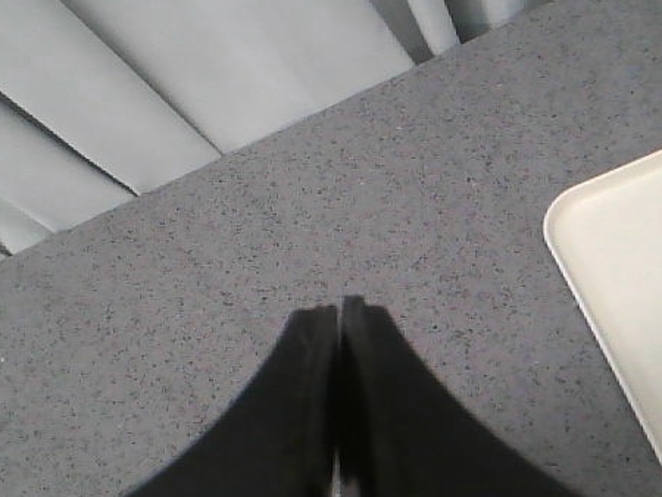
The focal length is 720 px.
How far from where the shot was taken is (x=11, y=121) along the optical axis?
1.847 feet

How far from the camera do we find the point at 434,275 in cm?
51.9

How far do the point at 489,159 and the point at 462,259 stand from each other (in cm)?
8.5

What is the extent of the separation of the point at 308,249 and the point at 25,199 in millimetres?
256

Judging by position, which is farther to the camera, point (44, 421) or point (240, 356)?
point (44, 421)

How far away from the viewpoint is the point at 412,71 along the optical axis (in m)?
0.617

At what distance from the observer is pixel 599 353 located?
1.482 feet

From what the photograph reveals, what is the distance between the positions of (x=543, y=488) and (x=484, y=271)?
0.444 metres

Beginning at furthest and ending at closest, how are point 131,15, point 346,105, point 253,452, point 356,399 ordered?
1. point 346,105
2. point 131,15
3. point 356,399
4. point 253,452

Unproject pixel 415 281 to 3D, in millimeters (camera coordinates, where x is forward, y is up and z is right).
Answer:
(522, -24, 61)

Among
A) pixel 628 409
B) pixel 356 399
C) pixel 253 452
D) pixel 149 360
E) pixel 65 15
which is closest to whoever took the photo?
pixel 253 452

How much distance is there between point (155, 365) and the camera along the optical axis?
57.1cm

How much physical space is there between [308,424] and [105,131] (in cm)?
54.2

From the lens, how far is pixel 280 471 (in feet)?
0.235

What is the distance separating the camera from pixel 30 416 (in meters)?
0.592

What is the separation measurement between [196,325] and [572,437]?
11.34 inches

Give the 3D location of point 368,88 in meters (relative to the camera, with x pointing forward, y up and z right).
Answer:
(0.627, 0.141, 0.033)

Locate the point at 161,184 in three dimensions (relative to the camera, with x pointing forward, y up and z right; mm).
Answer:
(663, 59, -156)

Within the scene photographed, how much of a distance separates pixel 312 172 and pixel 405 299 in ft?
0.490

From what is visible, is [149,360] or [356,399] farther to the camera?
[149,360]

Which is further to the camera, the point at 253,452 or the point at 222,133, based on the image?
the point at 222,133

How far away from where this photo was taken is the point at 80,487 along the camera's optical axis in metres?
0.544

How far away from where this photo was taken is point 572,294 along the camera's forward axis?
468 millimetres
